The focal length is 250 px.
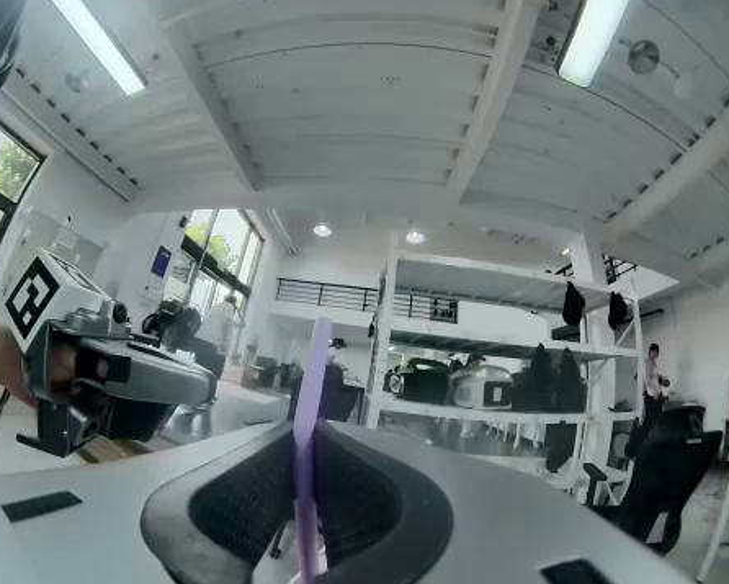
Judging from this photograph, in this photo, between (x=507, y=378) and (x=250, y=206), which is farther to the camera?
(x=250, y=206)

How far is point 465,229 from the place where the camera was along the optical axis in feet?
19.496

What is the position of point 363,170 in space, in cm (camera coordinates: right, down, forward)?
(1.9, -111.0, 216.8)

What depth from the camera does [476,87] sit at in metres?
1.322

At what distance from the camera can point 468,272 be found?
1544mm

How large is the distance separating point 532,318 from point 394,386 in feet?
12.426

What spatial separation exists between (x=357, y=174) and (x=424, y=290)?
4.013 ft

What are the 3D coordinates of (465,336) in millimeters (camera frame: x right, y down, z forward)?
(557, 238, 1347)

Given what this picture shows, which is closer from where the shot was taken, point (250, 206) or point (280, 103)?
point (280, 103)

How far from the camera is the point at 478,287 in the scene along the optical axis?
70.64 inches

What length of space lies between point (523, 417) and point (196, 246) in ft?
16.733

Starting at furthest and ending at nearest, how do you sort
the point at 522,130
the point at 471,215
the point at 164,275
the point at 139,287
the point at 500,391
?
1. the point at 164,275
2. the point at 139,287
3. the point at 471,215
4. the point at 522,130
5. the point at 500,391

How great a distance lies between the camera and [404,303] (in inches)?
245.08

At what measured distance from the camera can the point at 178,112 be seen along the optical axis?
1404mm

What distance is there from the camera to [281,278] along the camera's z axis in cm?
697.5

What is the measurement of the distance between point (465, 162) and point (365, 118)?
83.0 cm

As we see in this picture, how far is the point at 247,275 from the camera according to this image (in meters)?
6.008

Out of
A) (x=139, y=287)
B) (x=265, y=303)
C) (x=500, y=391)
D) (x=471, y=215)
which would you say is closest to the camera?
(x=500, y=391)

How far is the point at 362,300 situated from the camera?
20.612 ft

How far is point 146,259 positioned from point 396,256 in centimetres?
343.1

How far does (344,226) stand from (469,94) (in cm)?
547.6

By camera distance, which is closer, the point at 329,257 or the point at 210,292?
the point at 210,292

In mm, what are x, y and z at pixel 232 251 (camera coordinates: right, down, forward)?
(-3077, -995, 5257)
